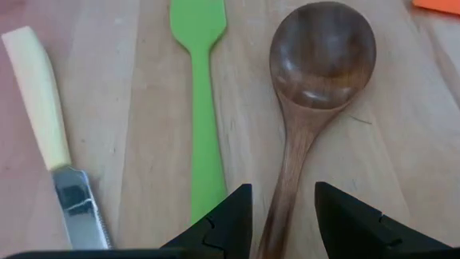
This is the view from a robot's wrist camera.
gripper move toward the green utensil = 5 cm left, then 8 cm up, then 10 cm forward
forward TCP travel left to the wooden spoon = 5 cm
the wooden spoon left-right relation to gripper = Right
